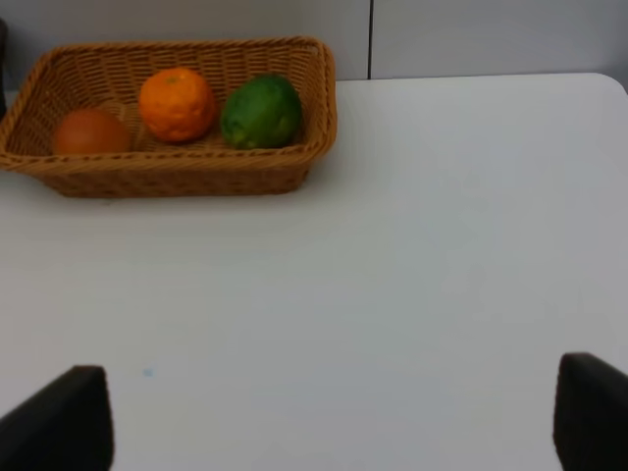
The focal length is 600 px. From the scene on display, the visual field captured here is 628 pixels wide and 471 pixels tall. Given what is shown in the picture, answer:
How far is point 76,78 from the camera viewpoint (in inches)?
23.86

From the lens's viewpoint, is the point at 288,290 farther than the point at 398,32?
No

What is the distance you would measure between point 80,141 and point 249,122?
143 millimetres

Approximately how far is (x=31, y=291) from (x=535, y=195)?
427mm

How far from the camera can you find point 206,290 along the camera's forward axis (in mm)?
471

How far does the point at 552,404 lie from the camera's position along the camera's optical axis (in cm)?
39.6

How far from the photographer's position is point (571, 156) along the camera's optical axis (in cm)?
55.9

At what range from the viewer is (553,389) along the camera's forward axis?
0.403 m

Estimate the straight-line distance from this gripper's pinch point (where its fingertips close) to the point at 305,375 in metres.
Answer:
0.305

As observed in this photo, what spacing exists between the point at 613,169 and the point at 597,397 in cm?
50.2

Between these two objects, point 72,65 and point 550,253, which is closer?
point 550,253

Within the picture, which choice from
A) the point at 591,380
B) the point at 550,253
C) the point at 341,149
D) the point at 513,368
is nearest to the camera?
the point at 591,380

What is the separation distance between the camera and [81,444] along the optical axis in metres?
0.106

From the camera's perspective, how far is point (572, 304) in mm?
448

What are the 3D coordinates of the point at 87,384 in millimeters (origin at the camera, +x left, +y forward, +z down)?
(41, 109, 27)

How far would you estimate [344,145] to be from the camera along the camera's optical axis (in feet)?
1.915

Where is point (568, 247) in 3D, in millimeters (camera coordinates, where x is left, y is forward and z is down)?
(-203, 485, 9)

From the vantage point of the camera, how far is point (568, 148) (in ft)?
1.860

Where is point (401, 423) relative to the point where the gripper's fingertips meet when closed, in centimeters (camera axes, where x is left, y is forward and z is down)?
(-5.3, 27.1, 9.2)

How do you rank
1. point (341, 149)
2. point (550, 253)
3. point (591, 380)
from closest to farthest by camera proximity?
point (591, 380)
point (550, 253)
point (341, 149)

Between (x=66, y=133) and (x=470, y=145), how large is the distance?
366 millimetres

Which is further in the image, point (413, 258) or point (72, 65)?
point (72, 65)

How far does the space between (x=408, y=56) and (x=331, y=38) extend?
85 mm

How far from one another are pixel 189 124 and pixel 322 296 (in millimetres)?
217

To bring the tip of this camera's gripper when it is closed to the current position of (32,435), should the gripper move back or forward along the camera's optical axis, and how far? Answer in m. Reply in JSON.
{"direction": "back", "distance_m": 0.029}

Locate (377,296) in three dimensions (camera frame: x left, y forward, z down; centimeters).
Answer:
(-4.7, 46.0, 4.7)

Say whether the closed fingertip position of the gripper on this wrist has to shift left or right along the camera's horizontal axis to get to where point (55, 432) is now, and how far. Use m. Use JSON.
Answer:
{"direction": "left", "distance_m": 0.044}
